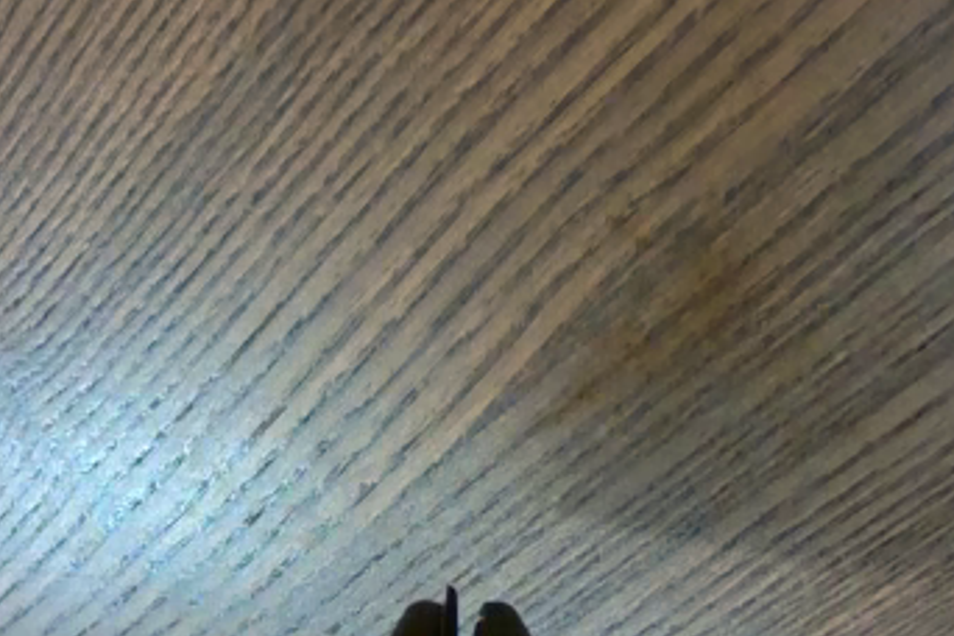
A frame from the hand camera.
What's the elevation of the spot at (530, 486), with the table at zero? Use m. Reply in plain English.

Its height is 0.000 metres.

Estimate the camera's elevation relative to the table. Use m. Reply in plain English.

It's 0.105 metres up.

